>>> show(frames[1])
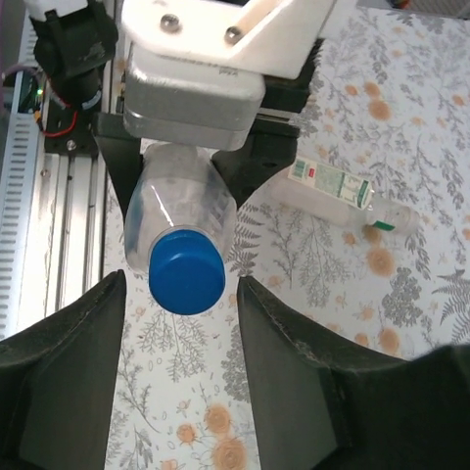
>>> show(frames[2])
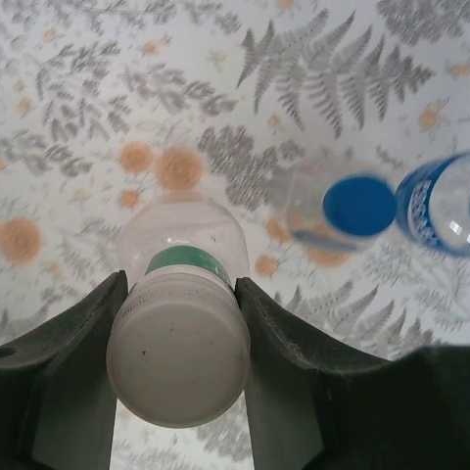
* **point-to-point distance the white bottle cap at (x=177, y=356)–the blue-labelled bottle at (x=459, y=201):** 184 millimetres
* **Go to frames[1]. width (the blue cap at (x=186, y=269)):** 30 millimetres
